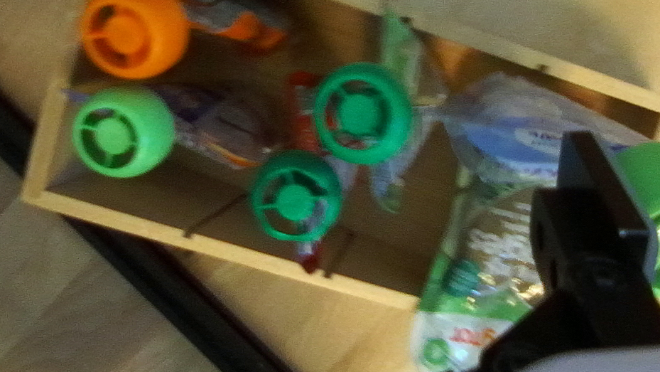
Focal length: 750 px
Which sits closer to the camera, the point at (150, 235) or the point at (636, 308), in this frame?
=> point at (636, 308)
Which sits closer to the camera, the point at (85, 293) or the food pouch at (491, 284), in this frame?
=> food pouch at (491, 284)
Which sits closer to the camera, the point at (106, 128) or the point at (401, 333), in this frame?
=> point at (106, 128)
Need depth of the point at (57, 78) from the camera. Give it in millimeters. Number only.
=> 301
Between the point at (107, 214) and the food pouch at (491, 284), what's the distance? Give it in millimeters. Number only.
=> 164
Find the depth of the point at (107, 214). Give it in millimeters. Number only.
=> 320
